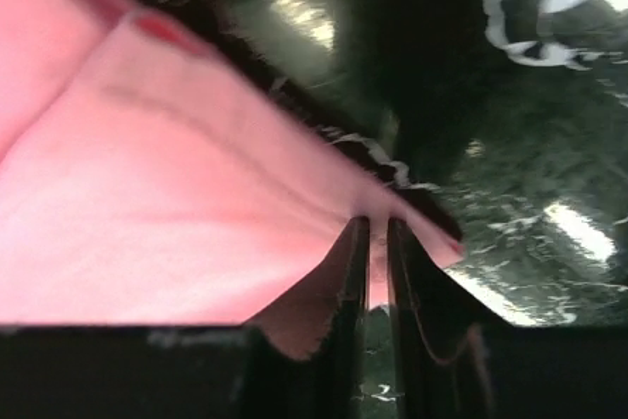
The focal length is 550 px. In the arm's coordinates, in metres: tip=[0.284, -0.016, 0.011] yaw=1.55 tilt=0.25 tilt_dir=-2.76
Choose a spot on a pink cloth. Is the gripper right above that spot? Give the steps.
Pink cloth: at (116, 179)
Spot straight below the gripper: (377, 233)
Gap right in the picture ~ -0.070 m
Gap up in the picture ~ 0.014 m
Picture right, in the arm's axes = (cos(yaw), sin(yaw)) = (cos(1.55), sin(1.55)) = (0.021, 1.000)
Picture up, in the arm's axes = (-sin(yaw), cos(yaw)) = (-1.000, 0.021)
Move = gap right * picture right + gap up * picture up = -0.070 * (0.021, 1.000) + 0.014 * (-1.000, 0.021) = (-0.015, -0.070) m
Target = tip + move = (0.284, -0.016) + (-0.015, -0.070) = (0.269, -0.086) m
Length of the move = sqrt((-0.015)**2 + (-0.070)**2) = 0.072 m
Lined up (within 0.02 m)? 0.072 >= 0.02, so no
